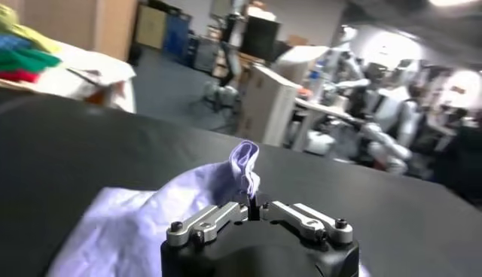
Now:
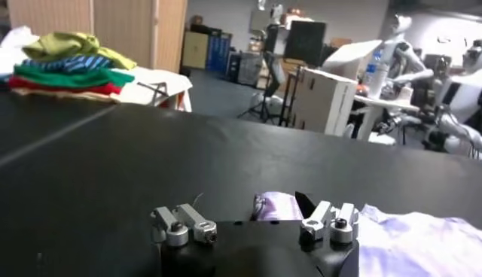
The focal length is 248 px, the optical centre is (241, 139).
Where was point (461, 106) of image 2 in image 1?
[384, 116]
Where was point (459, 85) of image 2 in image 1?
[384, 97]
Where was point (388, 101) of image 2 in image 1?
[326, 106]
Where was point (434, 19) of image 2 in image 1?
[378, 32]
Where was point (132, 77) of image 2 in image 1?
[59, 61]
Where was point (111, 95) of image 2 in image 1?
[25, 84]
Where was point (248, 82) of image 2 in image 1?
[205, 68]
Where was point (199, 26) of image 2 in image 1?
[157, 2]
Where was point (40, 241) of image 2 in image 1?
out of view
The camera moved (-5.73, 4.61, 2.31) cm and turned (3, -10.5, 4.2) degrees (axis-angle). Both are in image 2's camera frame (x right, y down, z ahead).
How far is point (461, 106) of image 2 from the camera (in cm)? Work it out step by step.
Match in image 1: (384, 116)
Lens distortion: small
With the camera's turn undone = (384, 116) rotated by (-3, 10.5, -4.2) degrees = (450, 113)
Disparity in x = 450 - 461 = -11 px
Pixels from centre = 450 - 241 = 209 px
Depth = (focal length * move right - pixels from centre * move ahead) / disparity = (248 * (-5.73) - 209 * 2.31) / (-11) = (-1421.04 - 482.79) / (-11) = -1903.83 / (-11) = 173.1 cm
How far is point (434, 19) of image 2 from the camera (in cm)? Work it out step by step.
Match in image 1: (378, 32)
Lens distortion: small
With the camera's turn undone = (378, 32) rotated by (-3, 10.5, -4.2) degrees = (431, 22)
Disparity in x = 431 - 434 = -3 px, too small to triangulate
Depth by eye ~ 572.7 cm
